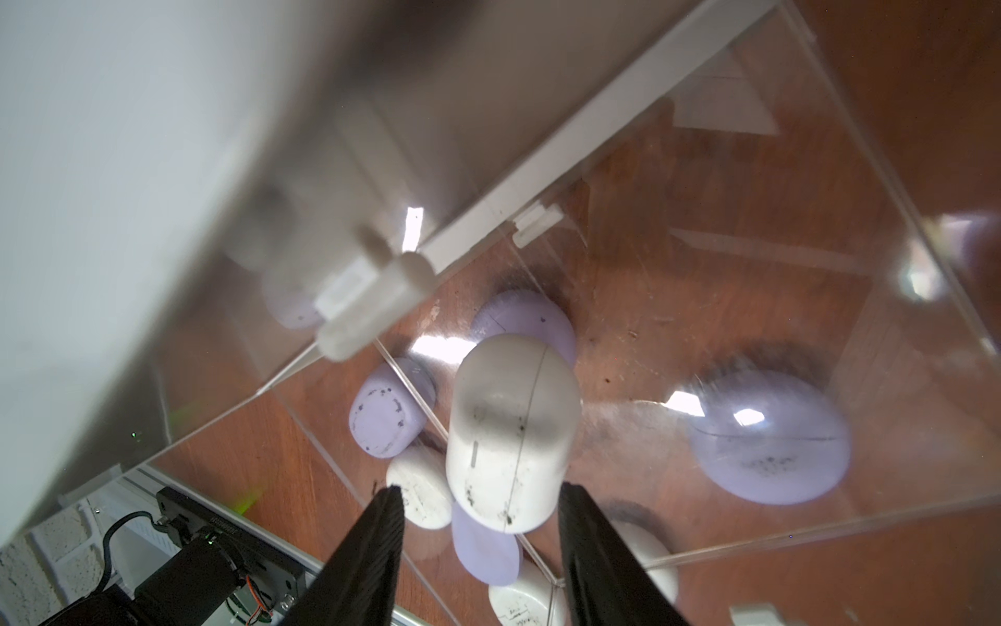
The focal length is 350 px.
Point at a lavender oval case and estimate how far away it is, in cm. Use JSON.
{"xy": [769, 437], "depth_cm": 12.6}
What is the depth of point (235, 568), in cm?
34.4
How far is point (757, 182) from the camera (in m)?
0.12
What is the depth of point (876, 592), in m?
0.15
